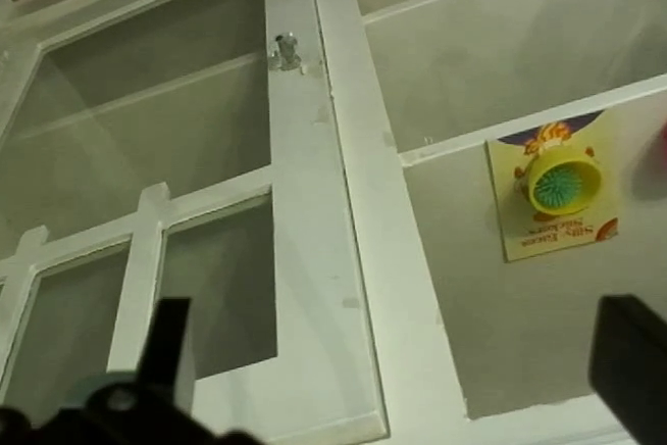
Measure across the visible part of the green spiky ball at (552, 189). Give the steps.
Physical span ≈ 4.0 cm
Edges: (534, 199), (580, 176)
Span in pixels = sqrt((580 - 534)^2 + (199 - 176)^2) = 51 px
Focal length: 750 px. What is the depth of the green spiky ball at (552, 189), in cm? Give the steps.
Distance = focal length * physical span / span in pixels = 750 * 4.0 / 51 = 58.8 cm
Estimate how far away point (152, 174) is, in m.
0.96
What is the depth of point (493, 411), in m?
0.87
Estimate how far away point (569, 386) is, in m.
0.84
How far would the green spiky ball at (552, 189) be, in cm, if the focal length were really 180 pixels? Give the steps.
Distance = focal length * physical span / span in pixels = 180 * 4.0 / 51 = 14.1 cm
